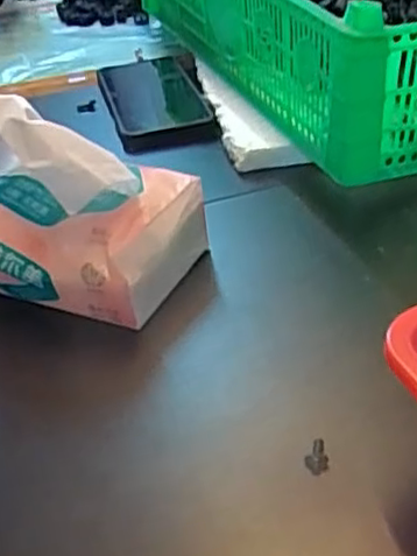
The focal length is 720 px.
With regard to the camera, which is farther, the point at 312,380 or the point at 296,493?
the point at 312,380

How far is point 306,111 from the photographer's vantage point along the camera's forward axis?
562 millimetres

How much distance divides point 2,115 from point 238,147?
0.20 m

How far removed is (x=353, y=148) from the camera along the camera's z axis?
1.610 feet

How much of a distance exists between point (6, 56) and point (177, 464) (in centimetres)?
60.4

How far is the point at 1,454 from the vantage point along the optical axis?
1.206 ft

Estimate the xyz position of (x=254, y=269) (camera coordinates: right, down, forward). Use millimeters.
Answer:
(30, -4, 463)

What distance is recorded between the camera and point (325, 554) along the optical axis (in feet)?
0.95

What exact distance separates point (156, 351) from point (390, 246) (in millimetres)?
171

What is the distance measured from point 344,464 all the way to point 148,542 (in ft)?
0.32

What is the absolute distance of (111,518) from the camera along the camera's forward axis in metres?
0.32

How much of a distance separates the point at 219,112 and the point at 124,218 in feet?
0.73

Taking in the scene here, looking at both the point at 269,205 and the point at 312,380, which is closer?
the point at 312,380

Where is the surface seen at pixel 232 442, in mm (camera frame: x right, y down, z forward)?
(12, 81, 349)

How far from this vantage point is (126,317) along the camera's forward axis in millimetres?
420

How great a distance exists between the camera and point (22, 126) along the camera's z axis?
0.42 m

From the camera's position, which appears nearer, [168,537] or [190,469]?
[168,537]

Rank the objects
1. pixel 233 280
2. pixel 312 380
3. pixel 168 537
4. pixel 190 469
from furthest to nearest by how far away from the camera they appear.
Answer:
pixel 233 280 → pixel 312 380 → pixel 190 469 → pixel 168 537

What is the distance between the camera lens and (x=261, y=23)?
23.24 inches

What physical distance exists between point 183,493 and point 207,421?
0.154 ft

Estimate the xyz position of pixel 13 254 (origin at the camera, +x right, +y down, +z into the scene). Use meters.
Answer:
(-0.109, -0.011, 0.431)

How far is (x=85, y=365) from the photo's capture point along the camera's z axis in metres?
0.41

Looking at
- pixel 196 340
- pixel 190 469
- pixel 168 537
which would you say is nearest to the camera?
pixel 168 537
